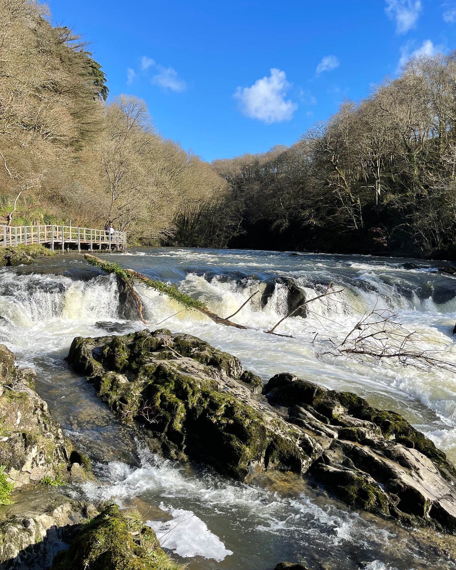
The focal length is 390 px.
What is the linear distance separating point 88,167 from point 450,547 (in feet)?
111

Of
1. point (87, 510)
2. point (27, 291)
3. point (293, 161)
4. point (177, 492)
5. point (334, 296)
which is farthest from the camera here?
point (293, 161)

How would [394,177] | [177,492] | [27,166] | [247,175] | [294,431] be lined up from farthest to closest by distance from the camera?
[247,175] > [394,177] > [27,166] > [294,431] > [177,492]

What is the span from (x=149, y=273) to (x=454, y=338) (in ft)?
37.2

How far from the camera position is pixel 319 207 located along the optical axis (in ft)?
134

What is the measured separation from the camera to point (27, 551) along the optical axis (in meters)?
2.83

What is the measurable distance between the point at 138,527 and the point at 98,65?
5083 centimetres

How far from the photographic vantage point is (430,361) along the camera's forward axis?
8.05 m

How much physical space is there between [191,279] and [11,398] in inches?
454

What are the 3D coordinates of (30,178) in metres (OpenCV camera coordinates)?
(-11.77, -6.35, 23.30)

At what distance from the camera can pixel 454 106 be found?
89.2ft

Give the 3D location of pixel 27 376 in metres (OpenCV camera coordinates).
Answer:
(-3.38, 1.54, 6.61)

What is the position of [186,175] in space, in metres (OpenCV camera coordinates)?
(-5.19, -13.60, 48.62)

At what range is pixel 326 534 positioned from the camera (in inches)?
162

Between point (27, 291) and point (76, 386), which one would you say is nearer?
point (76, 386)

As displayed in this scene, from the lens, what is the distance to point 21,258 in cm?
1569

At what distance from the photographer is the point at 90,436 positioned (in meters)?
5.49

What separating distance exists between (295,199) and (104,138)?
2178cm

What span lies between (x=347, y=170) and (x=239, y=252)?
13.4 meters

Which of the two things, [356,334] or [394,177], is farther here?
[394,177]

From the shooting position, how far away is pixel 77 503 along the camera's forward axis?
3.66 metres

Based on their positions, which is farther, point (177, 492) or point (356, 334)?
point (356, 334)

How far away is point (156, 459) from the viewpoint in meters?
5.23
